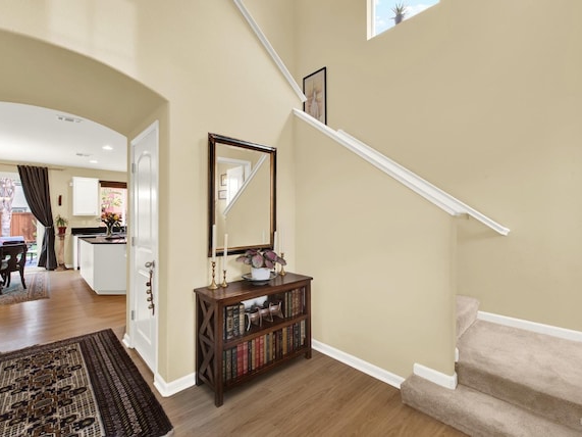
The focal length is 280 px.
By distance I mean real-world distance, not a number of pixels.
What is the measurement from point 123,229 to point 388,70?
23.5ft

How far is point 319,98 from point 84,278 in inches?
234

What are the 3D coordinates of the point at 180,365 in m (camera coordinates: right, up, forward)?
(-0.85, -1.14, 2.18)

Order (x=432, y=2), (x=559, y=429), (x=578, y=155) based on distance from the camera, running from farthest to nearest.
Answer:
(x=432, y=2), (x=578, y=155), (x=559, y=429)

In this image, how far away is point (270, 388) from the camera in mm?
2175

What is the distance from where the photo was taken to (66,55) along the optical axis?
5.66 feet

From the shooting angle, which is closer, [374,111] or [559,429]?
[559,429]

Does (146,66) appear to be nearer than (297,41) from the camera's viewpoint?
Yes

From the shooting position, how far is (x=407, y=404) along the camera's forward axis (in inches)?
78.3

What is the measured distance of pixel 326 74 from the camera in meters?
3.91

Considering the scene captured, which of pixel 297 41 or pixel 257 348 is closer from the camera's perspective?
pixel 257 348

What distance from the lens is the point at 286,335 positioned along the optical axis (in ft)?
8.00

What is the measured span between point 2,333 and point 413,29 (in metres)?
5.79

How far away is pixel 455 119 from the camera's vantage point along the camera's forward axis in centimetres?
283

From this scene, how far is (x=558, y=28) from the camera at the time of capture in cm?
230

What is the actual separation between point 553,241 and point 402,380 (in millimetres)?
1727

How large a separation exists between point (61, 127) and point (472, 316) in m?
5.85

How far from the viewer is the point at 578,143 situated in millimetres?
2244

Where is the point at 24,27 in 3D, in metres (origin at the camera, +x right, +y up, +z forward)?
(-1.45, 1.04, 1.53)

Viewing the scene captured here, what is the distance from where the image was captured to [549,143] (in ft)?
7.73

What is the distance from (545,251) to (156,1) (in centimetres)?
369

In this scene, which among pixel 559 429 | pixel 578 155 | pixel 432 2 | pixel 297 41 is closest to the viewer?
pixel 559 429

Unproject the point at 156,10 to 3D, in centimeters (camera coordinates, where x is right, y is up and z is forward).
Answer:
(-99, 152, 206)
